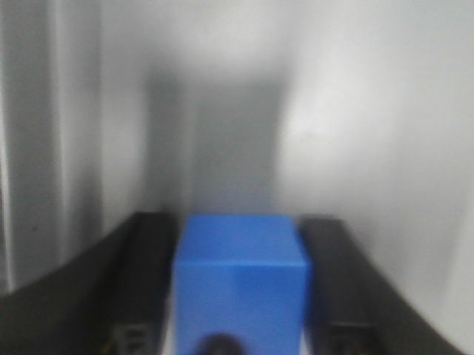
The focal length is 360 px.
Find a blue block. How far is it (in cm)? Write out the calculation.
Pixel: (241, 268)
Opposite edges: (173, 285), (308, 285)
Size in pixels = 308 - 173 = 135 px
Actual size ≈ 3.3 cm
Depth = focal length × actual size / size in pixels = 360 × 3.3 / 135 = 8.8 cm
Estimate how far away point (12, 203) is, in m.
0.110
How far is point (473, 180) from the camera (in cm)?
12.7
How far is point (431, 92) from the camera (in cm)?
11.9
